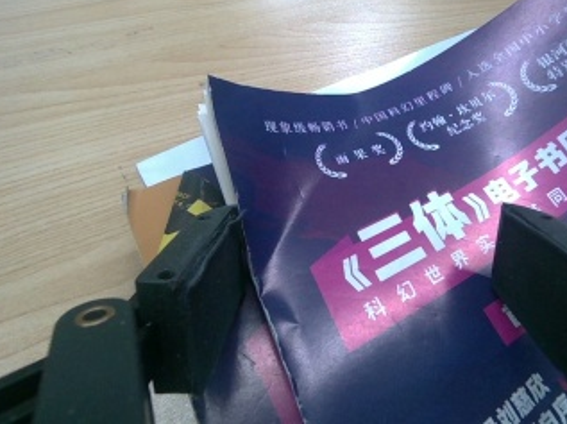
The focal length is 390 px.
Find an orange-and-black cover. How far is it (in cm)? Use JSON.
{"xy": [167, 213], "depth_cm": 9.7}
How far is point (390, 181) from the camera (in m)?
0.104
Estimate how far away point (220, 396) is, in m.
0.076
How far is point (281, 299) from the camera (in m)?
0.084
